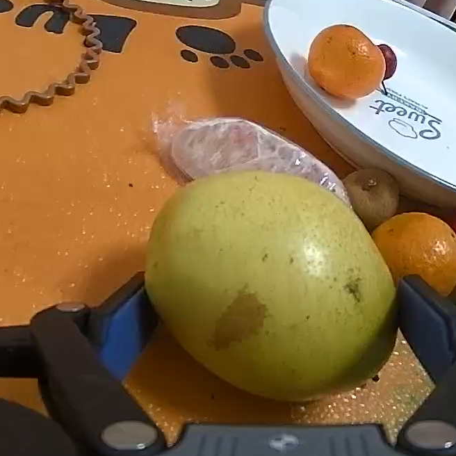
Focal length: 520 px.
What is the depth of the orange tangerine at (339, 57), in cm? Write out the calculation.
Physical span ≈ 4.3 cm
Edges: (316, 36), (373, 90)
Span in pixels = √((373 - 316)² + (90 - 36)²) = 79 px
Depth = focal length × physical span / span in pixels = 520 × 4.3 / 79 = 28.3 cm
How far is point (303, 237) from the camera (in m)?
0.121
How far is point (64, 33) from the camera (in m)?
0.256
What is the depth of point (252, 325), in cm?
11.5
